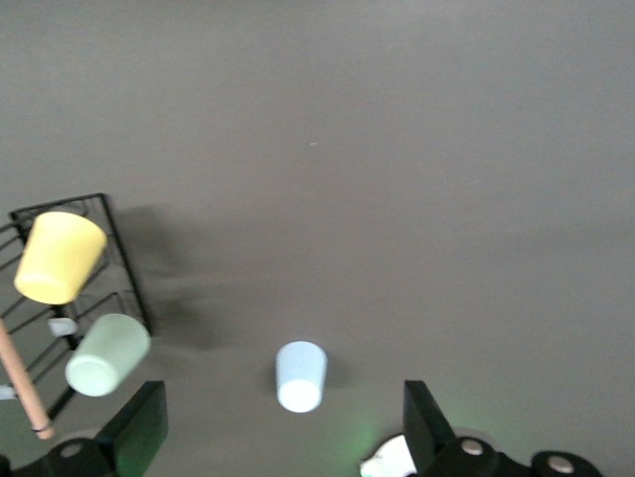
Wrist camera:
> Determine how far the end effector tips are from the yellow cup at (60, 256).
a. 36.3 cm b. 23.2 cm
a.
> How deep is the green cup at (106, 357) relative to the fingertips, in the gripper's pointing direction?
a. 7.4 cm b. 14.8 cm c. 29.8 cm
c.
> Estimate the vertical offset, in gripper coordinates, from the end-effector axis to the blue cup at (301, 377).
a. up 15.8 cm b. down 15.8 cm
b.
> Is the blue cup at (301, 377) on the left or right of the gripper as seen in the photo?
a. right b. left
a.
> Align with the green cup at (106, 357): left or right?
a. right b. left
b.
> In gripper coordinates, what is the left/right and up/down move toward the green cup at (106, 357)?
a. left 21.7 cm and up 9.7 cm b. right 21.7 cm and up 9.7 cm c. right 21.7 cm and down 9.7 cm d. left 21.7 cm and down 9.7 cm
d.
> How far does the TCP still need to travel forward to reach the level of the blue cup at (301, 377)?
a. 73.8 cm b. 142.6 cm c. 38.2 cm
c.
